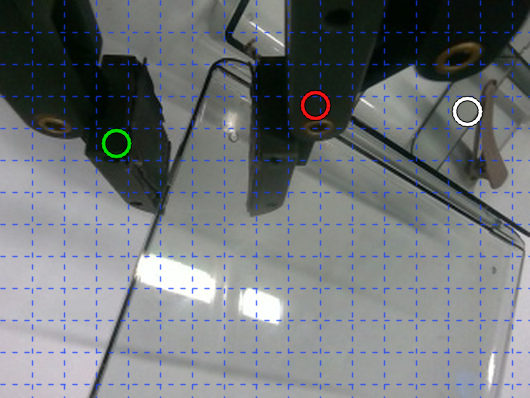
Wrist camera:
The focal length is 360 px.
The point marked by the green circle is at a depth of 7.1 cm.
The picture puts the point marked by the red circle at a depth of 6.5 cm.
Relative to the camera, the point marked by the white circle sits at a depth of 19.6 cm.
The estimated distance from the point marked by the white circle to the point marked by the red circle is 16.6 cm.
